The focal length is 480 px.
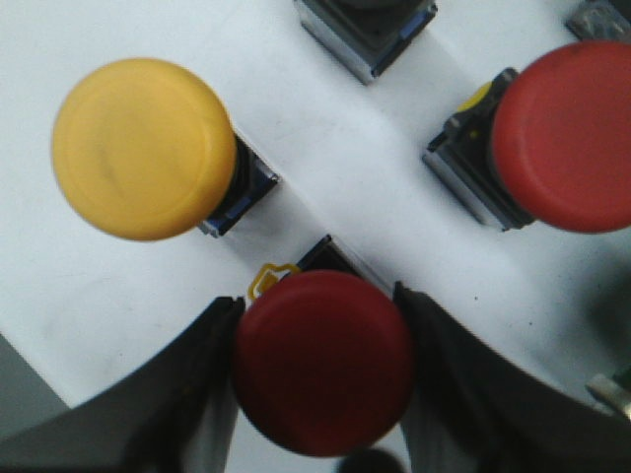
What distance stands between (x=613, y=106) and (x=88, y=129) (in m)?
0.104

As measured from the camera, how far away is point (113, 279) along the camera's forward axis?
175mm

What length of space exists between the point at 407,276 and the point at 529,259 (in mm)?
43

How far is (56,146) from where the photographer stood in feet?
0.330

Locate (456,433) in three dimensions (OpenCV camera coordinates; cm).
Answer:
(2.3, 3.6, 8.0)

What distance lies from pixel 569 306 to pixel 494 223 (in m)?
0.047

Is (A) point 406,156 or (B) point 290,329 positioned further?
(A) point 406,156

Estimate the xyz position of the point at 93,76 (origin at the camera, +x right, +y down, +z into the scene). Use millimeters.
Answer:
(-46, -28, 100)

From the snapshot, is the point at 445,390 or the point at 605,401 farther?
the point at 605,401

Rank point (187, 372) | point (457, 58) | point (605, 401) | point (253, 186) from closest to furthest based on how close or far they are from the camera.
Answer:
point (187, 372) → point (605, 401) → point (253, 186) → point (457, 58)

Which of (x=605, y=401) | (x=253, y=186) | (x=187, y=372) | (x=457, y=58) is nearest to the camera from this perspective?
(x=187, y=372)

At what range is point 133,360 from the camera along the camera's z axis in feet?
0.575

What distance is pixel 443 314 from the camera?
4.15 inches

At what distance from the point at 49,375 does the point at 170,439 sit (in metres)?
0.136

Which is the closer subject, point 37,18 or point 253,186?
point 253,186

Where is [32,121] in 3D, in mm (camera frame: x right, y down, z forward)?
(-102, -33, 175)

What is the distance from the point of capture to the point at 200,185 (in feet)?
0.324

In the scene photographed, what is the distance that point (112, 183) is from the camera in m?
0.099

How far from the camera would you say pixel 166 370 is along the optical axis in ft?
0.268

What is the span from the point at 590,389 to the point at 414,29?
0.107 meters

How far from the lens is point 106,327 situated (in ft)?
0.575

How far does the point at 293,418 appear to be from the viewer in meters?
0.097
